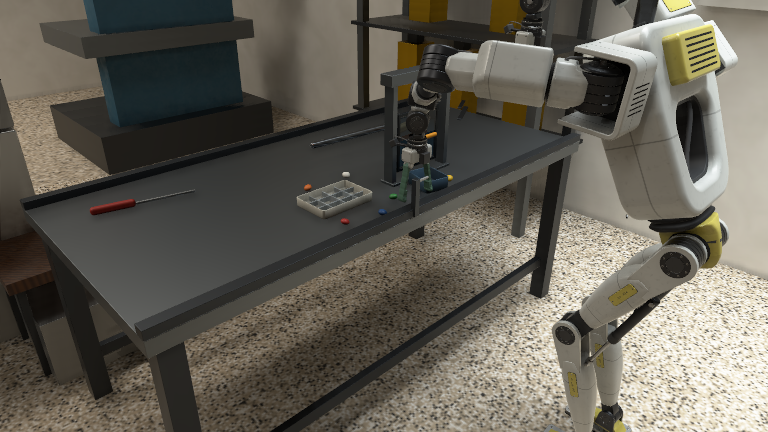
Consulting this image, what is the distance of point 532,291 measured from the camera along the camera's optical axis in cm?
285.1

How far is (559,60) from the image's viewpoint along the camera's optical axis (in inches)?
50.78

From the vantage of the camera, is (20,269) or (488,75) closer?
(488,75)

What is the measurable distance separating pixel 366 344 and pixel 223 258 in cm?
110.7

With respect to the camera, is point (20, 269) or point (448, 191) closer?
point (448, 191)

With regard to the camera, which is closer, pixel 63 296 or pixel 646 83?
pixel 646 83

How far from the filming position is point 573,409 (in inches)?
73.13

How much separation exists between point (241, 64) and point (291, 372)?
15.202 feet

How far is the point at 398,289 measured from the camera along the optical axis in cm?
289.6

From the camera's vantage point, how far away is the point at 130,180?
2.05m

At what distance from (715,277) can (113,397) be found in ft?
9.92

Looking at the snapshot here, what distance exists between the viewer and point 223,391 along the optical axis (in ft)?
7.36

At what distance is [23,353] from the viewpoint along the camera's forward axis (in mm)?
2436

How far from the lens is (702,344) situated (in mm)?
2522

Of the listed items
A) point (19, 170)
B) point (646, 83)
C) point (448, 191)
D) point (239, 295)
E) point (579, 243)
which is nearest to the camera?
point (646, 83)

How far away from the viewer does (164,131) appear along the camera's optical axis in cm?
442.7

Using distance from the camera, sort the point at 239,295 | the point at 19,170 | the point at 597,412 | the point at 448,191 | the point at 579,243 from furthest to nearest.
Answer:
the point at 579,243
the point at 19,170
the point at 597,412
the point at 448,191
the point at 239,295

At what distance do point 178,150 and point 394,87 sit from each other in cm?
320.0

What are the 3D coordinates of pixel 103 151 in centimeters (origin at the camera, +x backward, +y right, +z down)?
(-415.9, -210.7, -48.4)

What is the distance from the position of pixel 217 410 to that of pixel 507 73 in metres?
1.68

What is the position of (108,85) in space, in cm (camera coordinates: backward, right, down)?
(-421.2, -209.6, -99.3)

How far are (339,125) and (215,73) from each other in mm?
2515

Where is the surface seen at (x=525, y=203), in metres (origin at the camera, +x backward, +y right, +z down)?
(-3.303, 0.844, -0.075)
